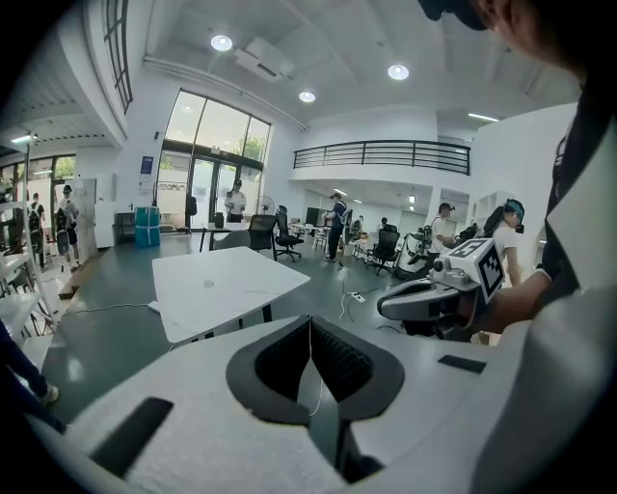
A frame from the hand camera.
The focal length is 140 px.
Question: Which object has the greater depth, the surface at (365,213) or the surface at (393,121)? Tell me briefly.
Answer: I think the surface at (365,213).

Question: Which object has the greater depth, the surface at (395,235) or the surface at (199,266)? Tell me briefly.
Answer: I think the surface at (395,235).

Question: Which object has the greater depth, the surface at (282,186) or the surface at (236,265)? Tell me briefly.
Answer: I think the surface at (282,186).

Question: Distance of the surface at (193,241) from the lens? Tell me briefly.
Answer: Depth: 3.26 m.

